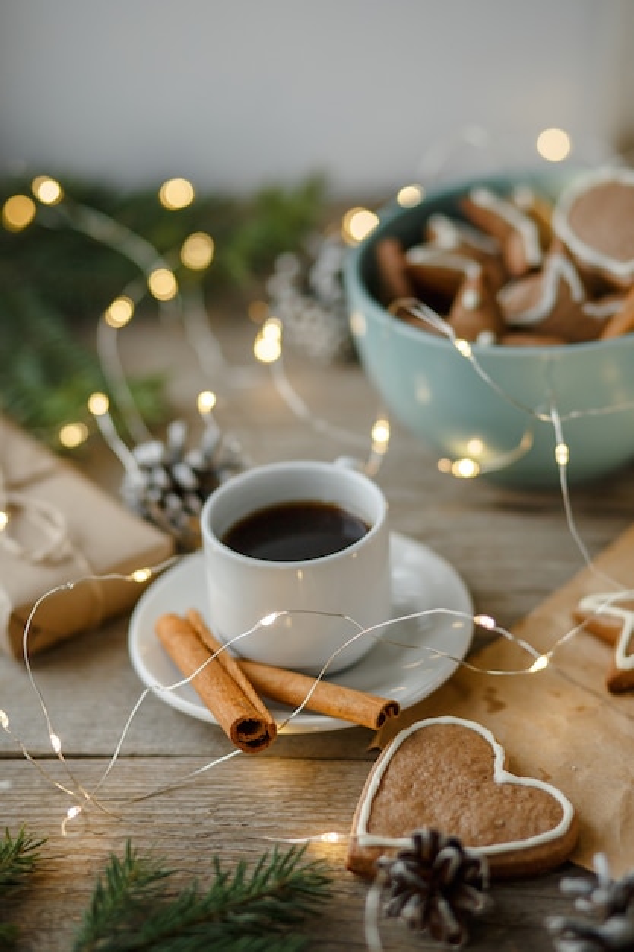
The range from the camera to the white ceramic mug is 0.533 meters.
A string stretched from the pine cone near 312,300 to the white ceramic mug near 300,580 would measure 0.261 meters.
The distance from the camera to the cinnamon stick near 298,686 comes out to 0.542 meters.
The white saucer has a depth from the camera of 0.560 meters.
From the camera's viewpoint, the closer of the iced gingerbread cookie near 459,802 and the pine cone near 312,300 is the iced gingerbread cookie.
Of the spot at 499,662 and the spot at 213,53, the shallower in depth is the spot at 499,662.
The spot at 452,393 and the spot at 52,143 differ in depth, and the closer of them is the spot at 452,393.
